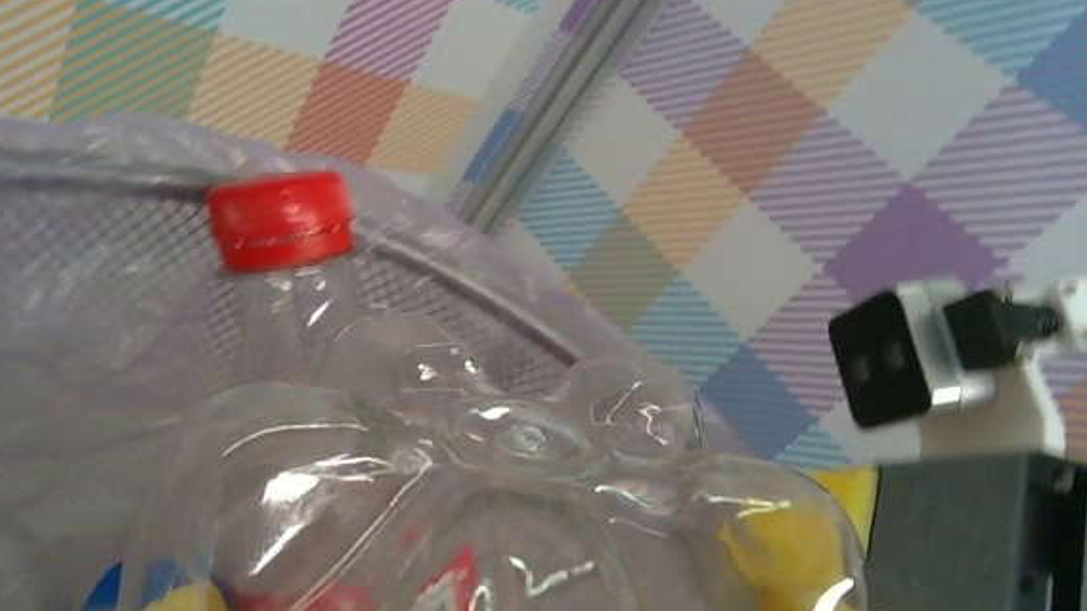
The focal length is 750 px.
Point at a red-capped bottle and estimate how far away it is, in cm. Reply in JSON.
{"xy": [284, 226], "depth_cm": 16.1}
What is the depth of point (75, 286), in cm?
15.8
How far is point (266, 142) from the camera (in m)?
0.593
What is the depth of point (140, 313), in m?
0.169
